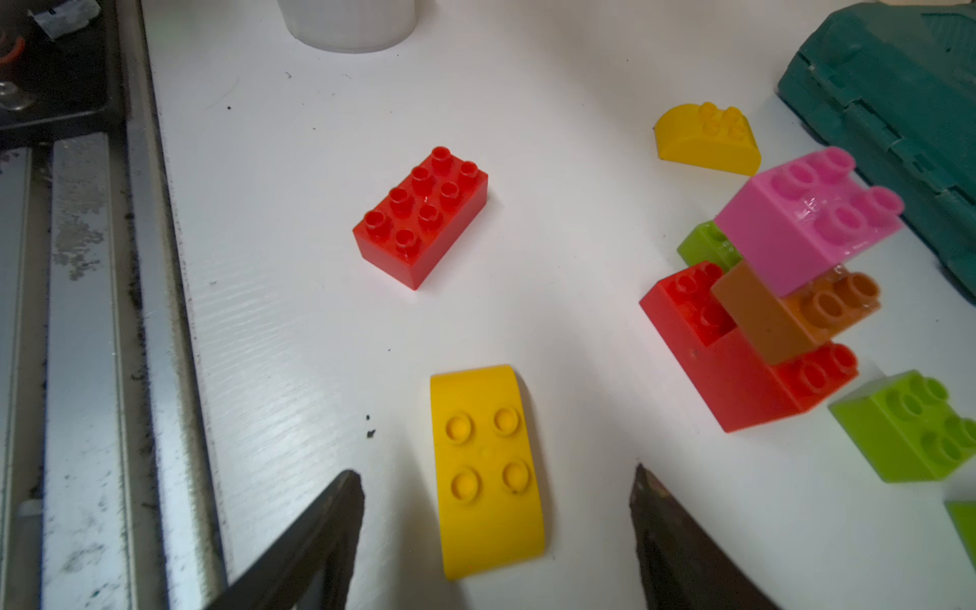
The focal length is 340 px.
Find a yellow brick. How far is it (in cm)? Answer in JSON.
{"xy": [489, 507], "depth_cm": 10.6}
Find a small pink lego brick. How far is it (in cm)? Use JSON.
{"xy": [801, 219], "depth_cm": 9.6}
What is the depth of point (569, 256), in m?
0.178
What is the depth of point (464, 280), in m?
0.164
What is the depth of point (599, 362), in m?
0.152
